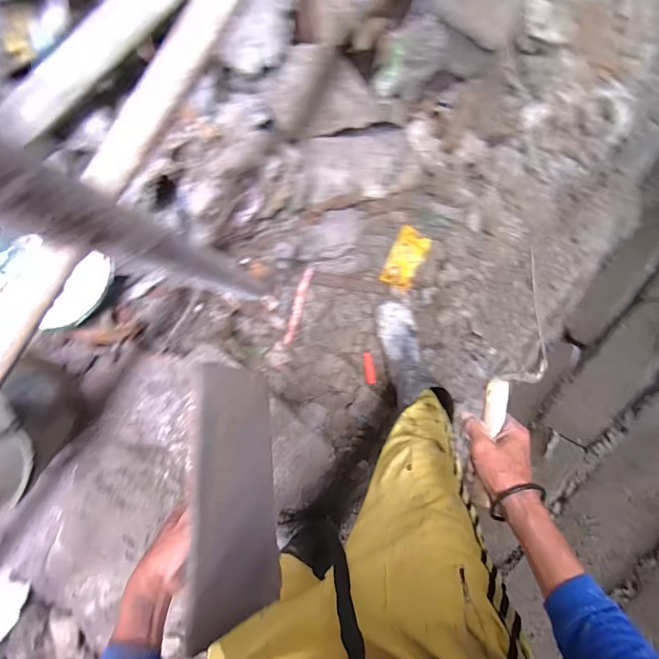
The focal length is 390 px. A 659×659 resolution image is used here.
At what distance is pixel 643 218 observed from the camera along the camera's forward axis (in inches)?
48.70

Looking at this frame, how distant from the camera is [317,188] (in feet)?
3.40

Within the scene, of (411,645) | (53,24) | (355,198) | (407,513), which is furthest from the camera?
(355,198)

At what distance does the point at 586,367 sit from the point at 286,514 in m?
0.93

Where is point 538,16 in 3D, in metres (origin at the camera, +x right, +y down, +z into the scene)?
(0.572, -0.851, 1.115)

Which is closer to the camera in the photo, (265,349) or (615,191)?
(265,349)

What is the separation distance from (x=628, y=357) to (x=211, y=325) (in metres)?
1.03

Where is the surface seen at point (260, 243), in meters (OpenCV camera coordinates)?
(-0.190, -0.231, 1.083)

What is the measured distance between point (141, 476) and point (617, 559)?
97.5 centimetres

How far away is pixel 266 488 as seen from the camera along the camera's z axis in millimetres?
529

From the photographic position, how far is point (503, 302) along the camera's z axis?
1.22 metres

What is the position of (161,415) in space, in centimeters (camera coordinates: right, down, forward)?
(-43.2, 22.3, 99.3)

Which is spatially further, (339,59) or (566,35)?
(566,35)

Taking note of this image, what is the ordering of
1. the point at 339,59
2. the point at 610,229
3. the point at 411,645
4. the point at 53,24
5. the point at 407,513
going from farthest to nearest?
the point at 610,229 → the point at 339,59 → the point at 53,24 → the point at 407,513 → the point at 411,645

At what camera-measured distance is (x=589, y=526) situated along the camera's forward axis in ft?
2.34

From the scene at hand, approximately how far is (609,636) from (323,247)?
928 mm

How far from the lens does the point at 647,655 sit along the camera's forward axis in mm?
331

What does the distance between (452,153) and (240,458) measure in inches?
41.23

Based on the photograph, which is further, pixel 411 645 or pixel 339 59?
pixel 339 59

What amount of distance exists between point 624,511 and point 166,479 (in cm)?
97.3

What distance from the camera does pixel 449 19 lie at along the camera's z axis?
103.3cm

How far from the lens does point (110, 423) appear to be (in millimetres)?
987

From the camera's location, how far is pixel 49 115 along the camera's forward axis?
77.7 cm
